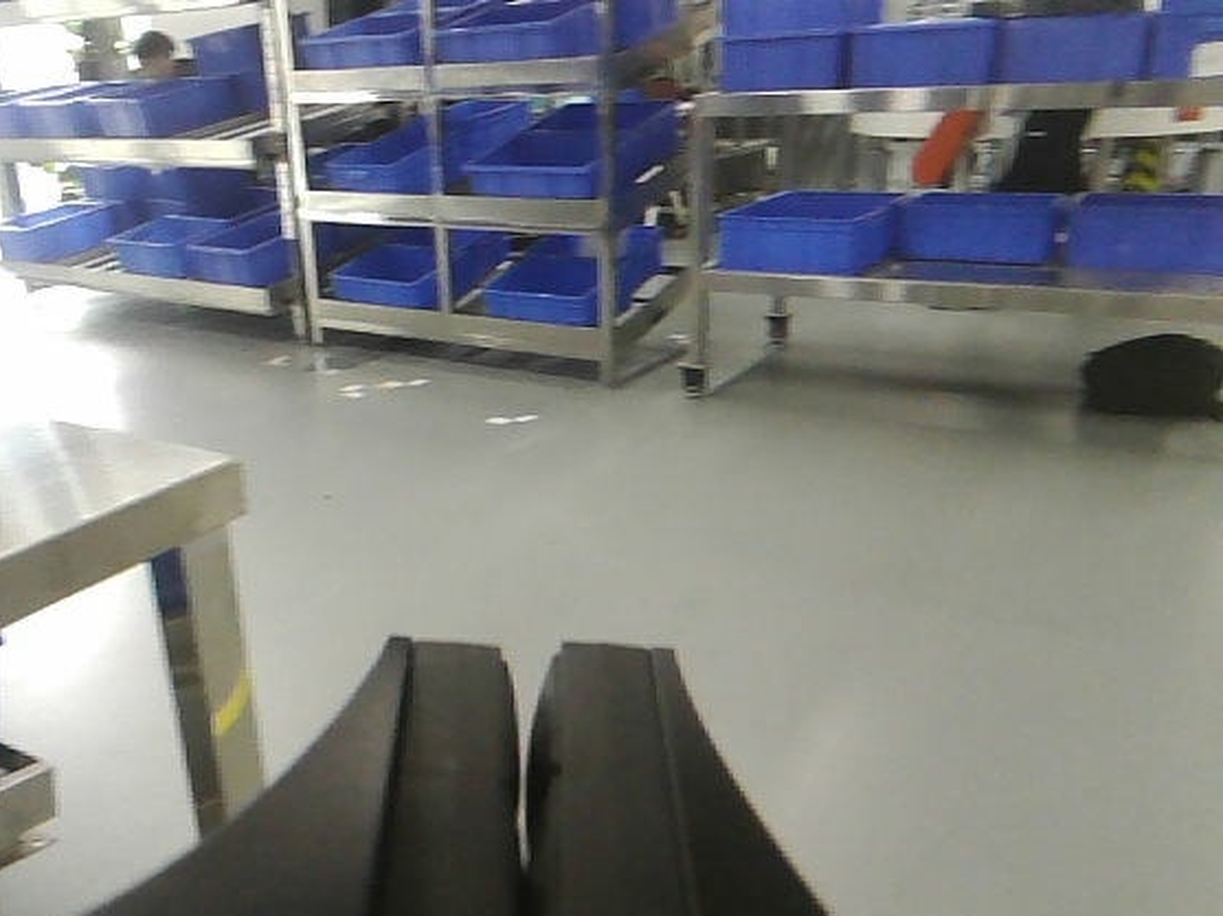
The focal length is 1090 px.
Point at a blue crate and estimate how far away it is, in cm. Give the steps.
Pixel: (1118, 231)
Edges: (1144, 269), (1146, 197)
Size in the image = sqrt((1146 - 1144)**2 + (269 - 197)**2) = 72 px
Actual size ~ 18.9 cm
Distance from the camera = focal length * actual size / size in the image = 1090 * 18.9 / 72 = 286.1 cm
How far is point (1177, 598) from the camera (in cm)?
195.5
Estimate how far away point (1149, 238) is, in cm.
283.6
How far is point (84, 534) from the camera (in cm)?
57.4
